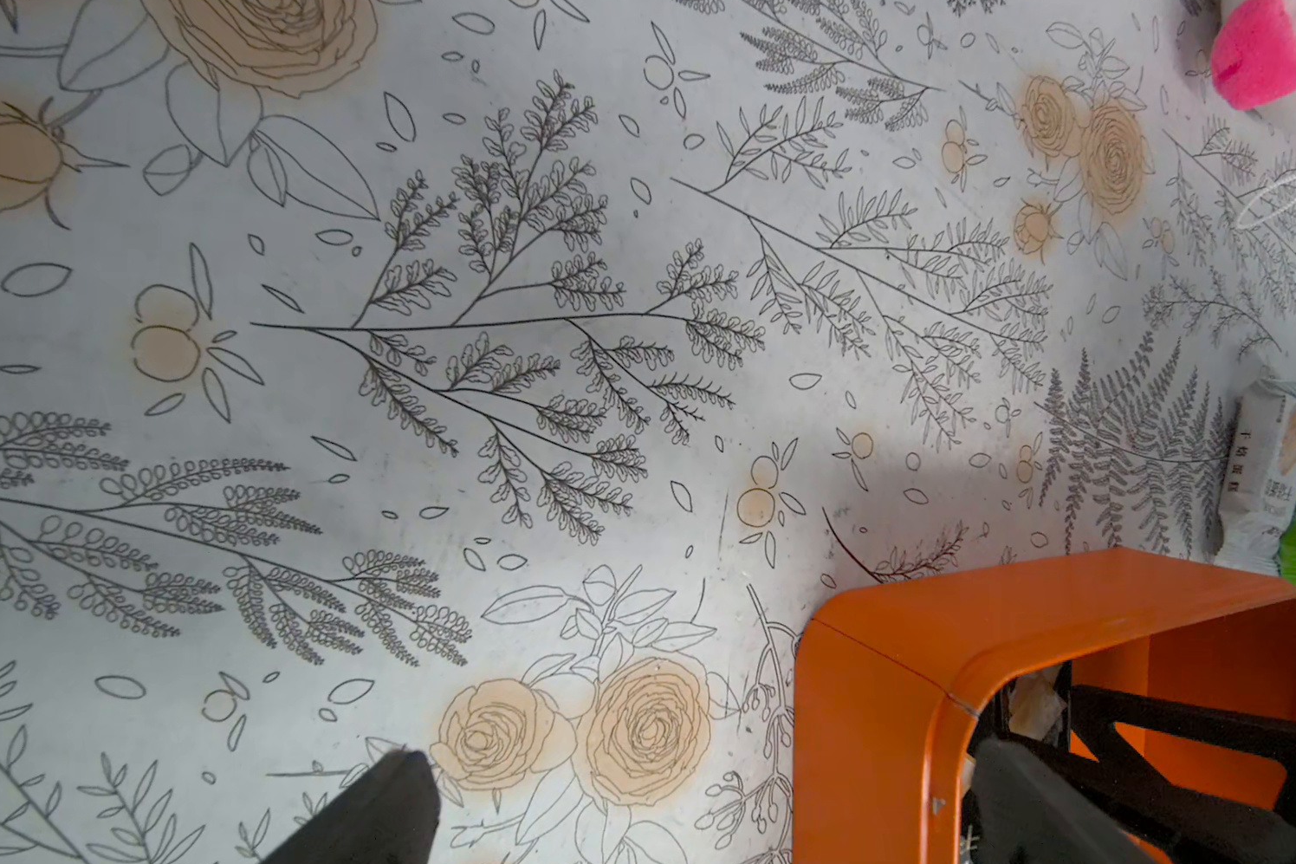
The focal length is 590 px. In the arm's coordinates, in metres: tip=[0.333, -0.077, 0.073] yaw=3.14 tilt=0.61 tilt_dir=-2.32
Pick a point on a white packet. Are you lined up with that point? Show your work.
White packet: pixel (1274, 411)
Where the gripper would land if lowered vertically: (588, 641)
Gap right in the image: about 0.314 m
Gap up in the image: about 0.057 m
Image right, in the arm's axes = (cos(yaw), sin(yaw)) = (cos(3.14), sin(3.14)) = (-1.000, 0.002)
Image up, in the arm's axes = (-sin(yaw), cos(yaw)) = (-0.002, -1.000)
Move = gap right * image right + gap up * image up = 0.314 * (-1.000, 0.002) + 0.057 * (-0.002, -1.000) = (-0.314, -0.056) m
Target = tip + move = (0.333, -0.077) + (-0.314, -0.056) = (0.019, -0.133) m
Distance to move = sqrt((-0.314)^2 + (-0.056)^2) = 0.319 m
Lined up (within 0.02 m)? 0.319 >= 0.02, so no
